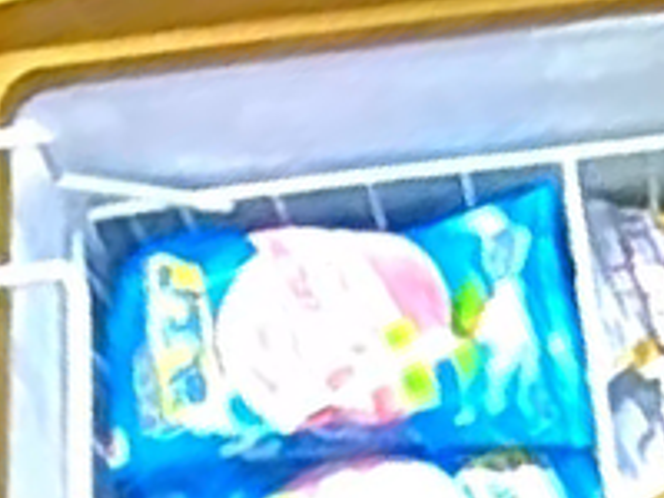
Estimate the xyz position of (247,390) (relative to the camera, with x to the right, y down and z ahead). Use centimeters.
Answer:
(-3.0, 5.0, 74.0)

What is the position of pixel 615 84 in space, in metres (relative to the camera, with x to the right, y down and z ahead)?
(0.099, -0.057, 0.714)

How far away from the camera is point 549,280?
2.479 ft

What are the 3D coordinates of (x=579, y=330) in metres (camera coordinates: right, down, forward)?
(0.091, 0.030, 0.757)

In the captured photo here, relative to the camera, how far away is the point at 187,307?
74.2 cm

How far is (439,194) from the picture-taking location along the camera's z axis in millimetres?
766

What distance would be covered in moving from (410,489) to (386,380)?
51 mm

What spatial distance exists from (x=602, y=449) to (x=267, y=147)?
168 mm

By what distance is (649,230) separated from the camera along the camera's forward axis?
2.601ft

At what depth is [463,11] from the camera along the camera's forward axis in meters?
0.681

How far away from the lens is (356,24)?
0.684 metres

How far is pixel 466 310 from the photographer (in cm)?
74.5

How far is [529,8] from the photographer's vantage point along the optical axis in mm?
681

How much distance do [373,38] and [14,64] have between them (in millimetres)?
118

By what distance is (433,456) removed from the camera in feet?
2.475
